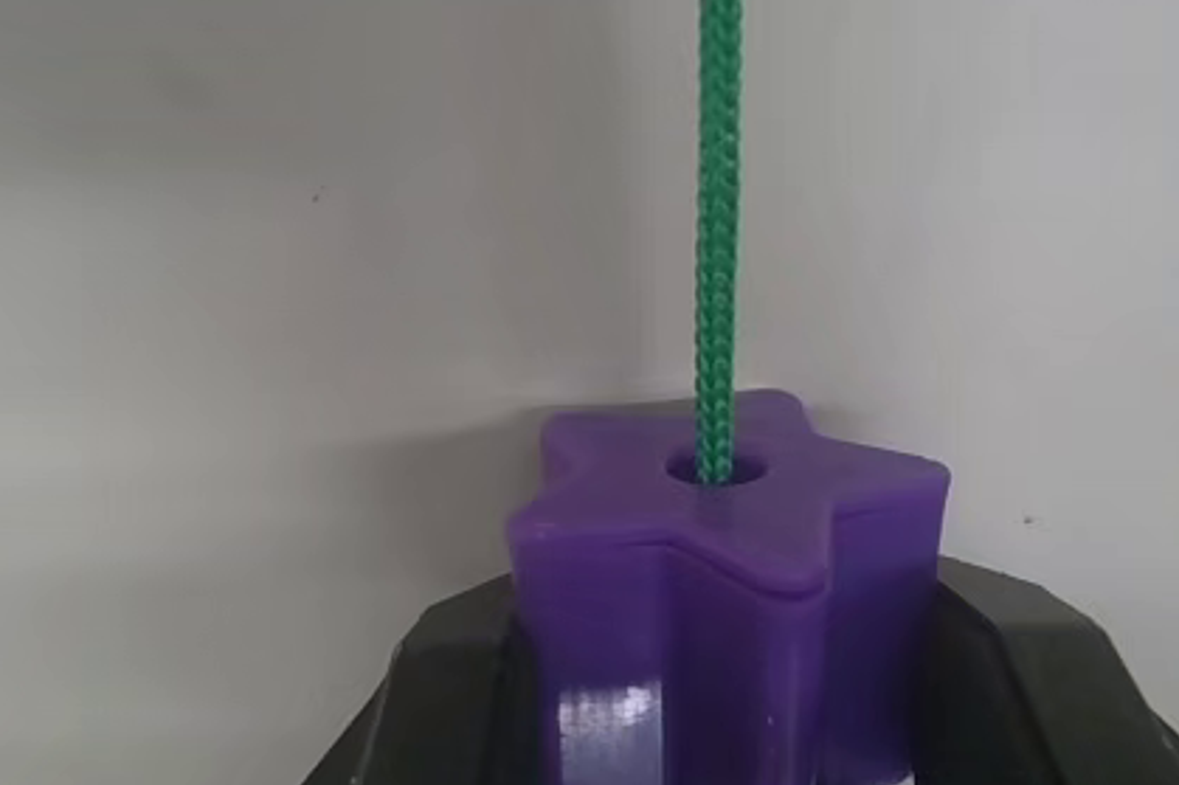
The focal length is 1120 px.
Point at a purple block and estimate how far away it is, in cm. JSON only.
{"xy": [724, 634], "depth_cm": 7.7}
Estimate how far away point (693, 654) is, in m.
0.080
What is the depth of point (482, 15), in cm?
8.8
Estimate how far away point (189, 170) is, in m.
0.092
